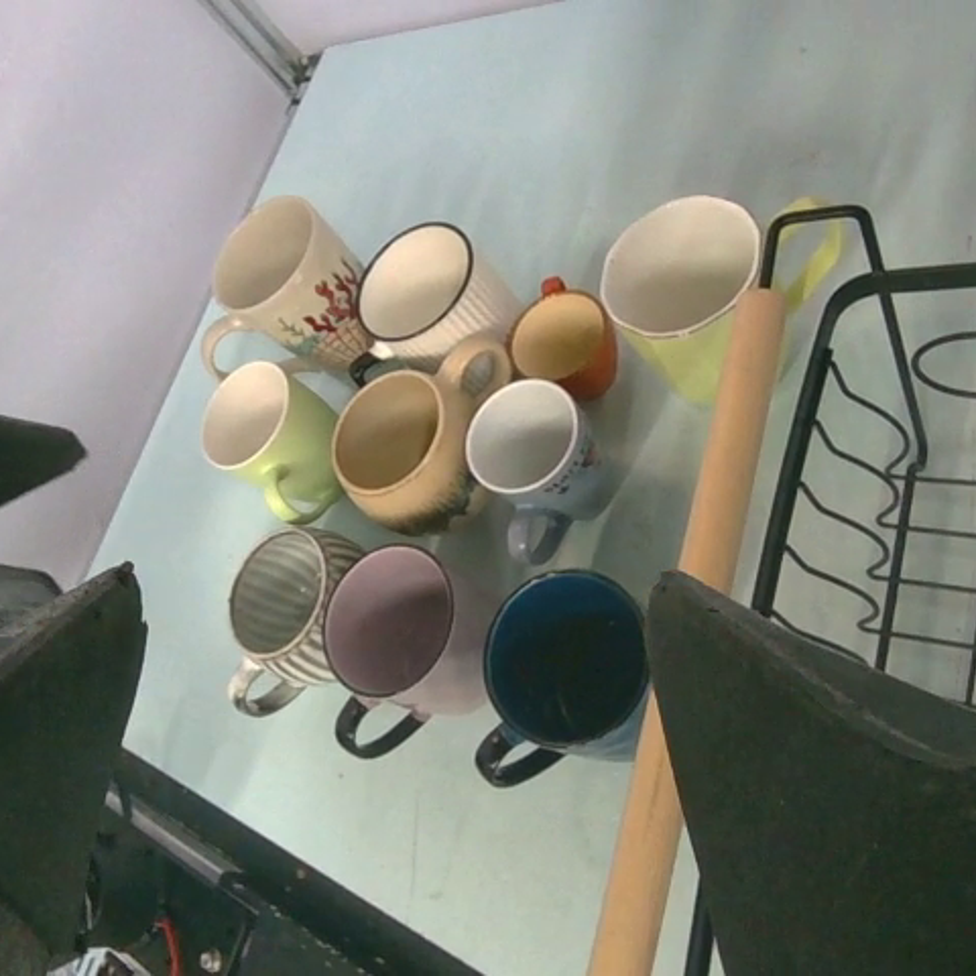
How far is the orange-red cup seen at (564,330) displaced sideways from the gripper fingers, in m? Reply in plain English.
To be in line with the orange-red cup seen at (564,330), the fingertips should slide 0.105 m to the right.
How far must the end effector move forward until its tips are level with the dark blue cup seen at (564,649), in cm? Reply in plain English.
The approach depth from the fingertips to the dark blue cup seen at (564,649) is about 15.2 cm.
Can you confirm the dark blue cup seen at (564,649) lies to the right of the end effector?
yes
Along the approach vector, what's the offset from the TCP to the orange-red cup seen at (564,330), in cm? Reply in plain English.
The forward offset of the orange-red cup seen at (564,330) from the gripper's fingertips along the gripper's axis is 34.3 cm.
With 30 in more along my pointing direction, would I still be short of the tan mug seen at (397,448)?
no
